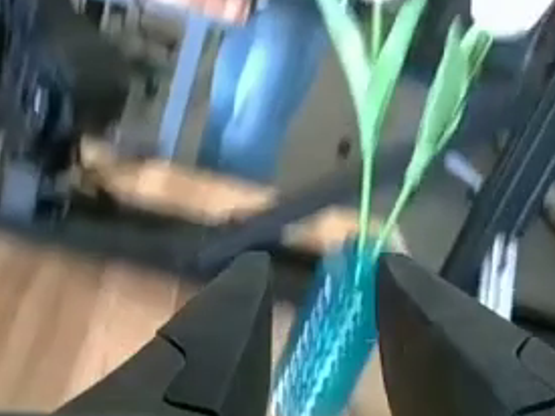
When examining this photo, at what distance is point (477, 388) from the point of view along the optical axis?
68 millimetres

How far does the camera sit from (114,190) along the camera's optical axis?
2.026 feet

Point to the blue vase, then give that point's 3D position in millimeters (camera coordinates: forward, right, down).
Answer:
[325,340], at (416, 30, 82)

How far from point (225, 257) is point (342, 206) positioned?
103 mm

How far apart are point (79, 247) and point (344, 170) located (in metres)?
0.218

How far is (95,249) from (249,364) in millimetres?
472

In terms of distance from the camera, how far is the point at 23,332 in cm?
44.0

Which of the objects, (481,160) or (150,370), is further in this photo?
(481,160)

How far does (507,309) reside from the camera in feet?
1.688

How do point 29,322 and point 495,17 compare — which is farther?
point 29,322

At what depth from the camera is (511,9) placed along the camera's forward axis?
27.2 cm

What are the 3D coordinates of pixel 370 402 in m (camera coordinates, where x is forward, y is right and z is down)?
(0.488, 0.068, 0.143)

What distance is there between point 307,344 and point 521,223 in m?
0.207

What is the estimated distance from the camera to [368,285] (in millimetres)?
399

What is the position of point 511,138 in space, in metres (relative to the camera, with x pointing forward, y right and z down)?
(0.481, 0.173, -0.052)

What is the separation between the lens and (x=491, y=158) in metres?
0.491

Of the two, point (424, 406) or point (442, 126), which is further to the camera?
point (442, 126)

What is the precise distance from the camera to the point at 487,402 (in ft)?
0.219
